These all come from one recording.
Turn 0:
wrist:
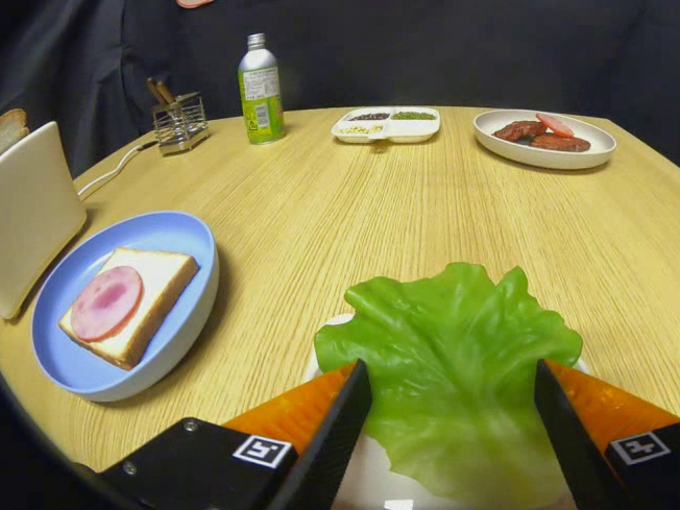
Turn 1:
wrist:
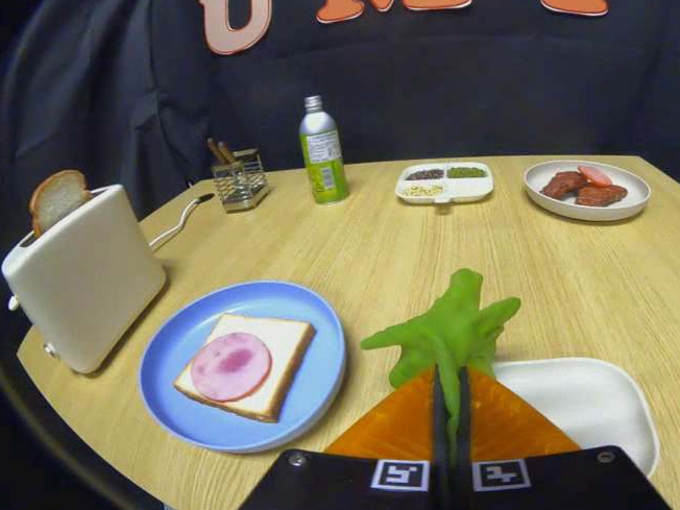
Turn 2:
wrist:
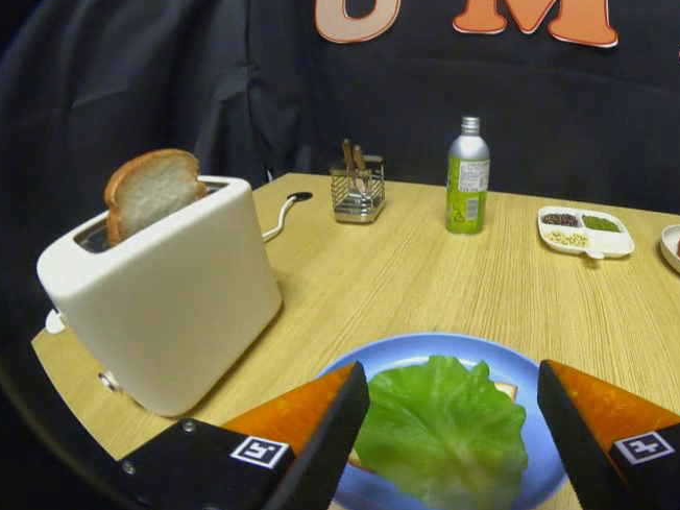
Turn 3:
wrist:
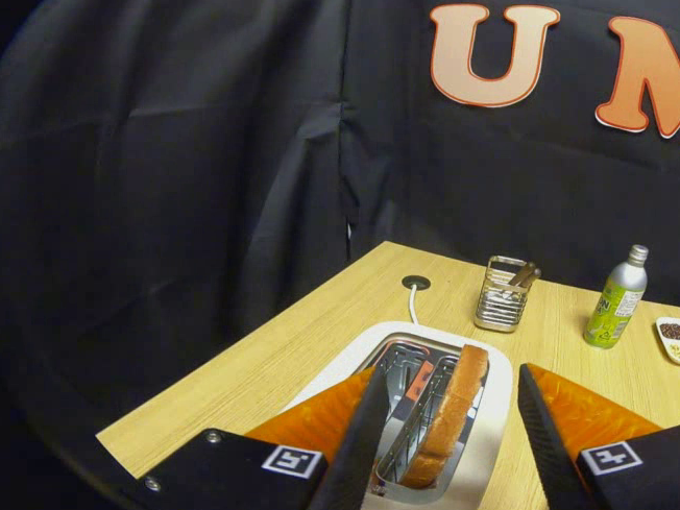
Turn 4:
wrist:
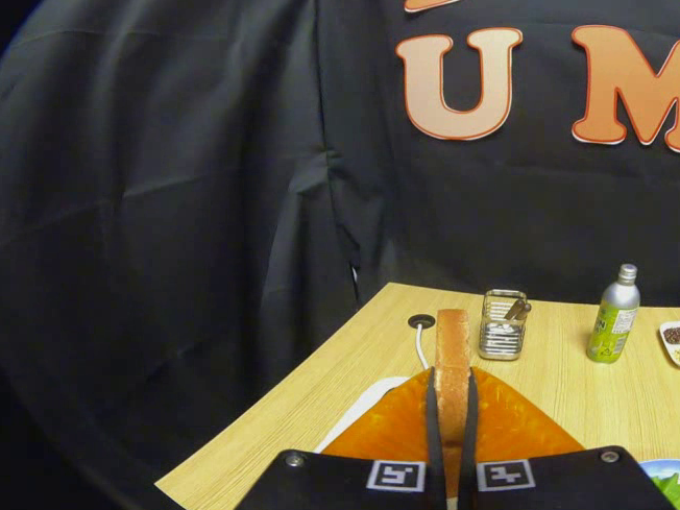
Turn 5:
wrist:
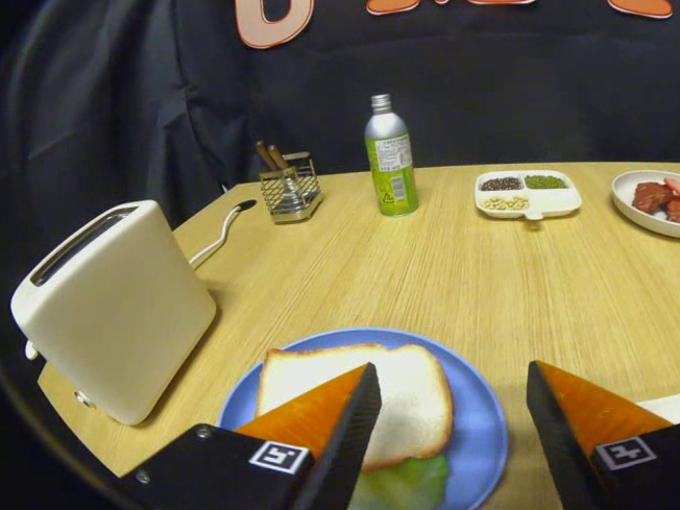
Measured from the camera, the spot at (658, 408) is 13.2 cm away.
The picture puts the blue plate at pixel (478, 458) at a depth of 16.0 cm.
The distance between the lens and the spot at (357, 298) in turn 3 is 59.3 cm.
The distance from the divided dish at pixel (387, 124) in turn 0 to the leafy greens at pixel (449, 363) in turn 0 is 45.0 cm.
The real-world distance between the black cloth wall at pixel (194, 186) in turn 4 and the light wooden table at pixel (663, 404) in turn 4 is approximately 97.6 cm.
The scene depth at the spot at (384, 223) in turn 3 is 103.7 cm.
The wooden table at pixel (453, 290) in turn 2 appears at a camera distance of 38.7 cm.
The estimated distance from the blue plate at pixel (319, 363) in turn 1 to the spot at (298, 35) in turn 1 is 85.3 cm.
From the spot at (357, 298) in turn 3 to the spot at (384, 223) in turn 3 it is 49.7 cm.
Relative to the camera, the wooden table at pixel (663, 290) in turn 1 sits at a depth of 21.8 cm.
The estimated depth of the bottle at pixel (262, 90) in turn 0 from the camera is 46.2 cm.
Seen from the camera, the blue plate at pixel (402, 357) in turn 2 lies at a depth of 27.2 cm.
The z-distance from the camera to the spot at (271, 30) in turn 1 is 72.2 cm.
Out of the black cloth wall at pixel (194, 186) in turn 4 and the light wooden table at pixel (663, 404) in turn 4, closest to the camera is the light wooden table.
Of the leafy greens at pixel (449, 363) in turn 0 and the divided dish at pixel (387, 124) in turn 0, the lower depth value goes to the leafy greens.
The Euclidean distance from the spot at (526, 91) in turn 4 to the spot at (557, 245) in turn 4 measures 42.7 cm.
